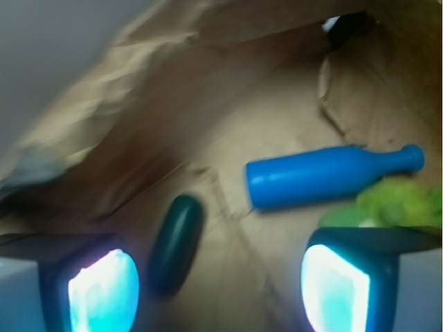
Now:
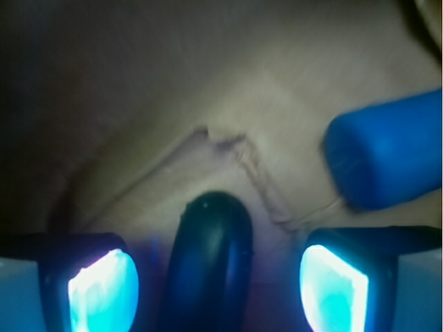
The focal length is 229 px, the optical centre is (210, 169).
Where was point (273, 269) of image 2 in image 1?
[215, 235]
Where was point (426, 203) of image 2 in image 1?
[308, 215]
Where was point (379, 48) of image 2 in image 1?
[296, 124]
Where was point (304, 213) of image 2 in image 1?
[235, 209]
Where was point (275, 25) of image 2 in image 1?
[238, 111]
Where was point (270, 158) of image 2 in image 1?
[223, 180]
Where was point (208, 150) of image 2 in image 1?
[193, 173]
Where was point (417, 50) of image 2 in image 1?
[323, 125]
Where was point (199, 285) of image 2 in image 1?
[174, 229]
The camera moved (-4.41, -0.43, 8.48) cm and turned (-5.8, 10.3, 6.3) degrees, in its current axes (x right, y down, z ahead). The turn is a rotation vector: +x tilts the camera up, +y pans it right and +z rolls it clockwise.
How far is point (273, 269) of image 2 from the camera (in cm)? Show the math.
Same point in image 1: (215, 235)
Lens distortion: small
Corrected for the turn = (215, 235) rotated by (5.8, -10.3, -6.3) degrees = (180, 212)
Disparity in x = 180 - 273 = -93 px
Pixels from centre = 180 - 210 = -30 px
Depth = (focal length * move right - pixels from centre * move ahead) / disparity = (229 * (-4.41) - (-30) * 8.48) / (-93) = (-1009.89 - (-254.4)) / (-93) = -755.49 / (-93) = 8.1 cm
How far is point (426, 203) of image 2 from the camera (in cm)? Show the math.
Same point in image 1: (308, 215)
Lens distortion: too large to triangulate
Depth ≈ 8.1 cm
